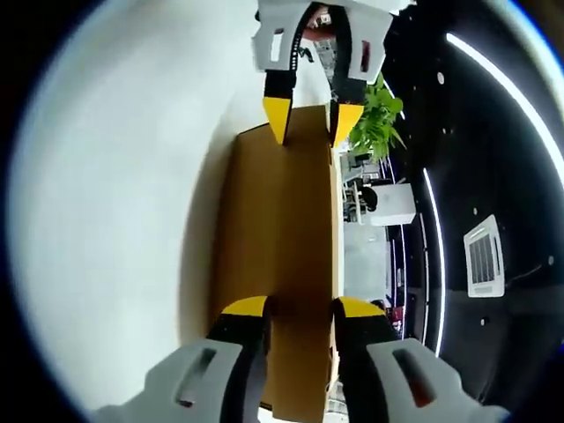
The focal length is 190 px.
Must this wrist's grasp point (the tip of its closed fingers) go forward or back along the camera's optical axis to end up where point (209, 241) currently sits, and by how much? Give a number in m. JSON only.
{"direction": "forward", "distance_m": 0.031}

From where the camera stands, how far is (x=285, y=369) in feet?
0.309

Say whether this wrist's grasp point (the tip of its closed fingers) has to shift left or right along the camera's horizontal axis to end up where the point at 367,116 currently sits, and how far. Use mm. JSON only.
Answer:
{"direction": "right", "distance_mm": 230}

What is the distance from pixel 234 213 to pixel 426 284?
5276 mm

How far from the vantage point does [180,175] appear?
0.131m

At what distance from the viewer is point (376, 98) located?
1.603 feet

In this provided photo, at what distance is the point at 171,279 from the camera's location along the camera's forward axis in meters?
0.113

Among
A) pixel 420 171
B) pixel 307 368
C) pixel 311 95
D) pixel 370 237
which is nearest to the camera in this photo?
pixel 307 368

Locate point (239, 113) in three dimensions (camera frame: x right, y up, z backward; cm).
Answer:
(-7.6, 13.5, -21.0)

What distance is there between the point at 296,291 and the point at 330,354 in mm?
50

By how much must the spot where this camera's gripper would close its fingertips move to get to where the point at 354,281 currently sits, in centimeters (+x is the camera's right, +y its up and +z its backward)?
(31.6, -31.7, -83.1)

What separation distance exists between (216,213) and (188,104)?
115 millimetres

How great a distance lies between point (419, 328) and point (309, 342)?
5.768 m

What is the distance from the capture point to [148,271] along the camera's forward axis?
0.095 metres

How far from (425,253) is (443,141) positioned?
293.7cm

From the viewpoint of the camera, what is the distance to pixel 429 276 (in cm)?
359.5

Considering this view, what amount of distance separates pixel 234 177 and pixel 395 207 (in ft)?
17.290

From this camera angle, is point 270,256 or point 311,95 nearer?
point 270,256

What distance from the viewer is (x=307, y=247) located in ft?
0.403

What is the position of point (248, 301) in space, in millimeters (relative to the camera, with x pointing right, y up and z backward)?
(-29, -51, -98)

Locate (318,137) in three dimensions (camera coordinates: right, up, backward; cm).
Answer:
(2.0, 7.0, -15.6)

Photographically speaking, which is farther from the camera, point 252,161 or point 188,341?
point 252,161

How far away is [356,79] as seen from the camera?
0.109 metres

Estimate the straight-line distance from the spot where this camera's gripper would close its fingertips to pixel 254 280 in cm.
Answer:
4.3

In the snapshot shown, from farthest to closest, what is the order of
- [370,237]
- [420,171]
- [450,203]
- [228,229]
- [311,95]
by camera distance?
[420,171] → [450,203] → [370,237] → [311,95] → [228,229]

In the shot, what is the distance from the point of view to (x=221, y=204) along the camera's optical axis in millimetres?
175

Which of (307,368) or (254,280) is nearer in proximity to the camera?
(307,368)
